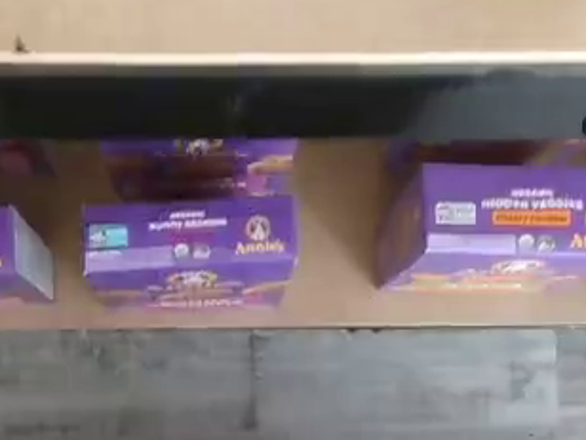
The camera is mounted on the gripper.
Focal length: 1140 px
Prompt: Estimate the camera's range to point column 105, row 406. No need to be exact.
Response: 98cm.

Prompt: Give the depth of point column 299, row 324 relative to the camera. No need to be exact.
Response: 93cm.

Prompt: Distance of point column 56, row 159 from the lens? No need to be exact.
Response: 94cm.

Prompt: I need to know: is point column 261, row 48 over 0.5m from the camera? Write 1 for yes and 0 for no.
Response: 0

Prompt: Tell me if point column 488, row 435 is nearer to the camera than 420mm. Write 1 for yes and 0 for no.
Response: 0

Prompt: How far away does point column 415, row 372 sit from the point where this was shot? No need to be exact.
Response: 100cm.

